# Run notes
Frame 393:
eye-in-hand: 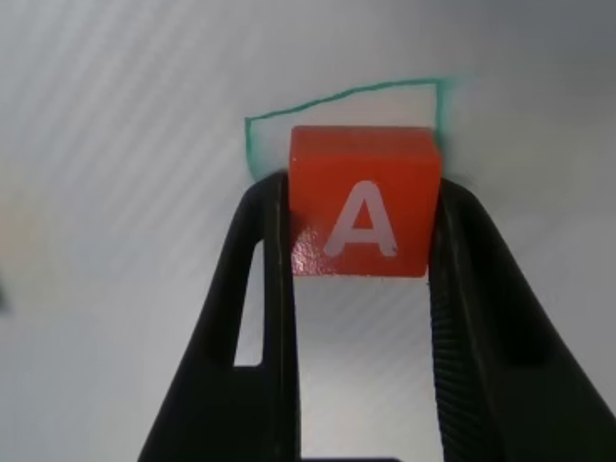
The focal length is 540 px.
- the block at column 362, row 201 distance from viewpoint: 109 millimetres
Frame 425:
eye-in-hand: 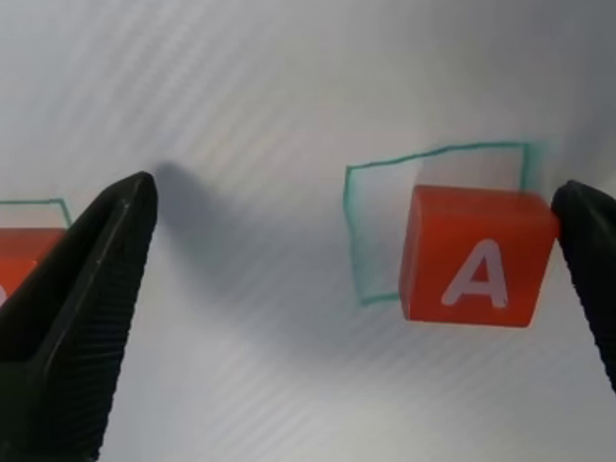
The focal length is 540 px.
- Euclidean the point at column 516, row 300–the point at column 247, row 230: 66 millimetres
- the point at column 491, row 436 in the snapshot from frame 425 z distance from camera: 166 millimetres
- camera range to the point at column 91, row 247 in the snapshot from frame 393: 130 millimetres
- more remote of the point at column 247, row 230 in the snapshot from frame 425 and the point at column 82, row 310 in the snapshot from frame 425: The point at column 247, row 230 in the snapshot from frame 425
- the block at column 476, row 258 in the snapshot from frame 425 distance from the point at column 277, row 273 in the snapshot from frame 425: 50 millimetres
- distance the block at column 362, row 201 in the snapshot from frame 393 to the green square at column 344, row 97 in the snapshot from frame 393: 23 millimetres
